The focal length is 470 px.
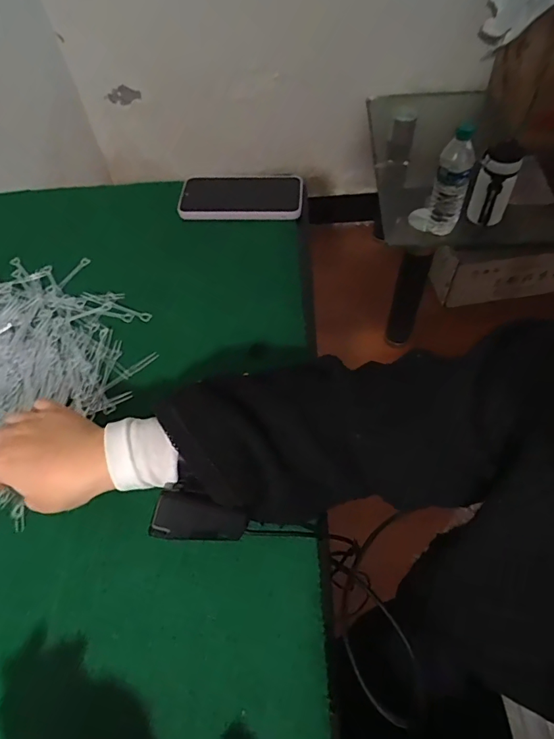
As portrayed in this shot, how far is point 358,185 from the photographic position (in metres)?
1.549

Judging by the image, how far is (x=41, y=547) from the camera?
0.391m

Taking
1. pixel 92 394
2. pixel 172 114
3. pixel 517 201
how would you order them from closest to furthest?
1. pixel 92 394
2. pixel 517 201
3. pixel 172 114

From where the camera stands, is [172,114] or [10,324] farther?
[172,114]

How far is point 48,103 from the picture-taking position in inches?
51.22

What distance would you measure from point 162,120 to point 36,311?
115.1 centimetres

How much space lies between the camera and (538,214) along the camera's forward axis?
1.013m

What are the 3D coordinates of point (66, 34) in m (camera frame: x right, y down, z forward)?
(-0.535, -0.850, 1.226)

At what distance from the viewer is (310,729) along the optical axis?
310mm

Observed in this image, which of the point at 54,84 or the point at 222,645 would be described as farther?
the point at 54,84

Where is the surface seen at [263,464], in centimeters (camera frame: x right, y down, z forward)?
(-1.0, 7.0, 34.6)

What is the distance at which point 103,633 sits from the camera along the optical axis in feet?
1.145

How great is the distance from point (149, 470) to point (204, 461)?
0.145ft

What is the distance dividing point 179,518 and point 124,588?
8.2 centimetres

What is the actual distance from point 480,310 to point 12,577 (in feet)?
4.492

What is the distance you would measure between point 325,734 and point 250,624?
83 millimetres

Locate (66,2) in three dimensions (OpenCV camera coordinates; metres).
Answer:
(-0.507, -0.884, 1.165)

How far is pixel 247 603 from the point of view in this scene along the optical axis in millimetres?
353

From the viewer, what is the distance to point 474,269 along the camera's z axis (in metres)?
1.298

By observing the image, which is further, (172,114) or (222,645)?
(172,114)

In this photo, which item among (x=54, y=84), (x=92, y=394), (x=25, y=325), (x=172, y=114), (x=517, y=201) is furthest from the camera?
(x=172, y=114)

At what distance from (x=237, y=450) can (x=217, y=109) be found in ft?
4.212

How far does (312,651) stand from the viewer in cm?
33.5
